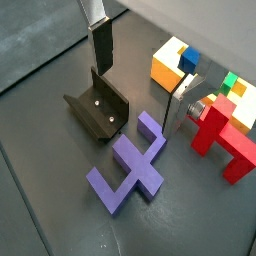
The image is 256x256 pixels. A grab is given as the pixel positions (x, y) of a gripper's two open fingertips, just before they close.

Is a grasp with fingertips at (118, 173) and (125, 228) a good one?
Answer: Yes

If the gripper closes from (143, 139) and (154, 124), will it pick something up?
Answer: Yes

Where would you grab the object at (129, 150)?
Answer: [[116, 178], [136, 205]]

